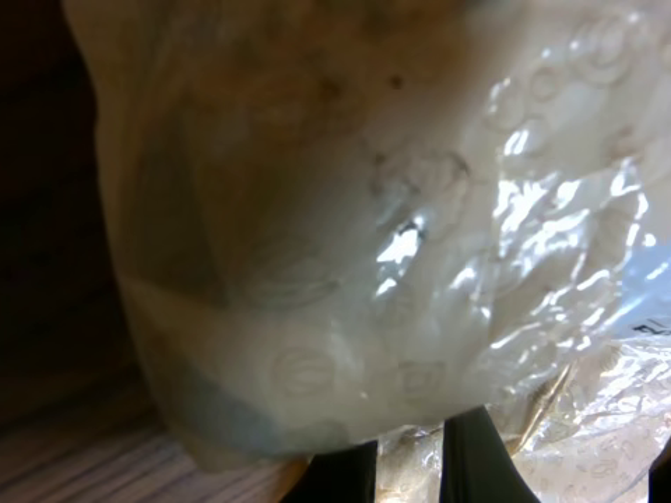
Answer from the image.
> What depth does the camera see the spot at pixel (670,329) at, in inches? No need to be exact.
It's roughly 4 in from the lens.
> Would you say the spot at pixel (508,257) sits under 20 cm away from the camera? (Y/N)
Y
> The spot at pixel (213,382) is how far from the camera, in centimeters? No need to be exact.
It's 6 cm away.
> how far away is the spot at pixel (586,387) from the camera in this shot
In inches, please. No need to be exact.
Approximately 4 in.
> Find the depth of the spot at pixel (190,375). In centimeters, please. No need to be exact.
6 cm or so.
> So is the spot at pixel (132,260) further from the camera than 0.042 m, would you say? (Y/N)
Y
